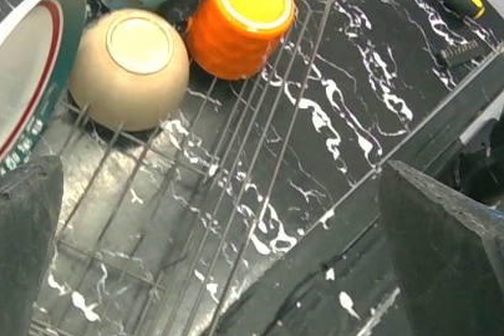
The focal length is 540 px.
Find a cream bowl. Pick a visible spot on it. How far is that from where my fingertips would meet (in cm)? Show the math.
Where the fingertips would meet: pixel (217, 170), depth ≈ 14.9 cm
Cream bowl: pixel (130, 66), depth ≈ 45.1 cm
Ahead = object depth - fingertip depth = 45.1 - 14.9 = 30.2 cm
Right of the fingertips ≈ -7.8 cm
Down from the fingertips ≈ -5.1 cm
Total distance = √(ahead² + right² + down²) = √(30.2² + (-7.8)² + (-5.1)²) = 31.6 cm
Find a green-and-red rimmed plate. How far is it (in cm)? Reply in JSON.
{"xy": [2, 95], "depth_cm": 40.5}
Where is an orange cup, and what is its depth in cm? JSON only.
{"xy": [242, 23], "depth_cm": 47.8}
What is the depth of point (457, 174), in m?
0.618
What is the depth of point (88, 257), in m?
0.464
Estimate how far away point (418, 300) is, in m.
0.119
